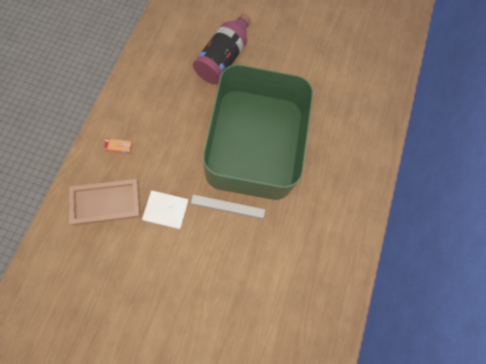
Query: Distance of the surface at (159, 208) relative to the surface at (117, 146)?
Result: Approximately 0.158 m
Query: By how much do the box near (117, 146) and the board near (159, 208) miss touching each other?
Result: Approximately 0.095 m
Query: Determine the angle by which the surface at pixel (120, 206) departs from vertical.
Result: Approximately 90°
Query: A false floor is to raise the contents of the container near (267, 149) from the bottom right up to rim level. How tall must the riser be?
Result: Approximately 0.096 m
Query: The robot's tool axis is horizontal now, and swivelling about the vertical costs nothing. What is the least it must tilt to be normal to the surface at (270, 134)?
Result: Approximately 90°
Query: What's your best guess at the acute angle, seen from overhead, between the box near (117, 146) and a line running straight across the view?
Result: Approximately 5°
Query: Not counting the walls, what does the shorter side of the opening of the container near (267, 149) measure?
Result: Approximately 0.182 m
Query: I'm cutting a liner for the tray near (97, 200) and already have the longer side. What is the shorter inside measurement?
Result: Approximately 0.058 m
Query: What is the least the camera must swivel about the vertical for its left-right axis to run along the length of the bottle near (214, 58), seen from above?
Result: Approximately 60°
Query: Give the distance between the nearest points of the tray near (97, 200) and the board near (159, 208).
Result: Approximately 0.007 m
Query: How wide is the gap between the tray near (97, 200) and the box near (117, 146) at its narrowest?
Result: Approximately 0.062 m
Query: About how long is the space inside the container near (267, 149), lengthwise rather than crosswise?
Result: Approximately 0.232 m
